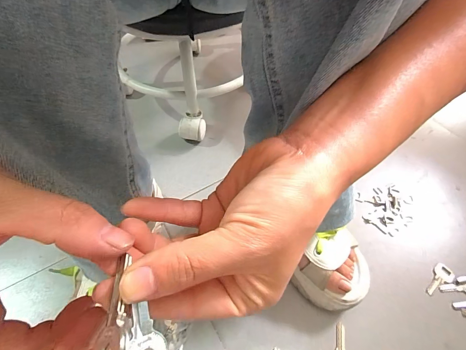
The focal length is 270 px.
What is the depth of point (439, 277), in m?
0.368
